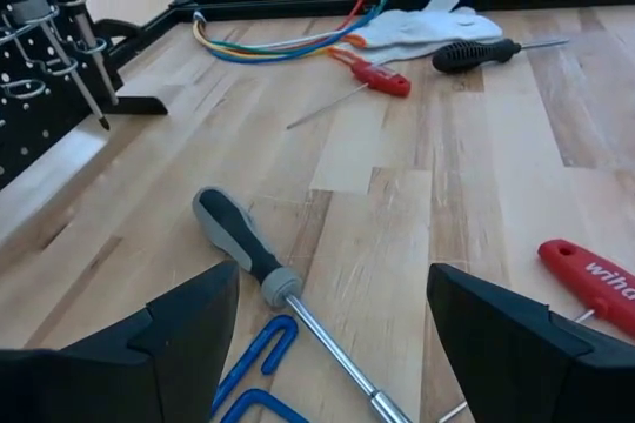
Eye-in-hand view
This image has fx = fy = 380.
The side of the image the grey-and-black-handled screwdriver at (x=229, y=228) must move toward to reach the red handle at (x=623, y=301) is the right.
To line up with the gripper, the blue bent key at (x=281, y=323) should be shifted sideways, as seen in the image, to the right.
Sliding the blue bent key at (x=281, y=323) over to the grey-and-black-handled screwdriver at (x=229, y=228) would move it in the image in this vertical direction: up.
In image terms, the vertical direction the grey-and-black-handled screwdriver at (x=229, y=228) must move to reach the red handle at (x=623, y=301) is down.
